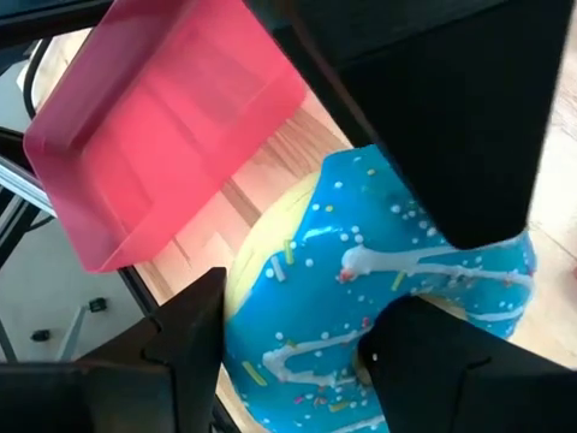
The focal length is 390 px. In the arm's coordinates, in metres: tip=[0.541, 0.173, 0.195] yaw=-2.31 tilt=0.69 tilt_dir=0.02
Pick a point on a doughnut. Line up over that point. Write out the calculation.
Doughnut: pixel (374, 289)
Spot straight below the gripper: (292, 284)
Gap right in the picture ≈ 0.028 m
Gap up in the picture ≈ 0.001 m
Picture right, in the arm's axes = (cos(yaw), sin(yaw)) = (cos(-2.31), sin(-2.31)) = (-0.674, -0.739)
Picture up, in the arm's axes = (-sin(yaw), cos(yaw)) = (0.739, -0.674)
Move = gap right × picture right + gap up × picture up = 0.028 × (-0.674, -0.739) + 0.001 × (0.739, -0.674) = (-0.018, -0.021) m
Goal = tip + move = (0.541, 0.173) + (-0.018, -0.021) = (0.523, 0.152) m
Distance to move = √((-0.018)² + (-0.021)²) = 0.028 m
Lined up already (within 0.02 m)? 0.028 ≥ 0.02, so no
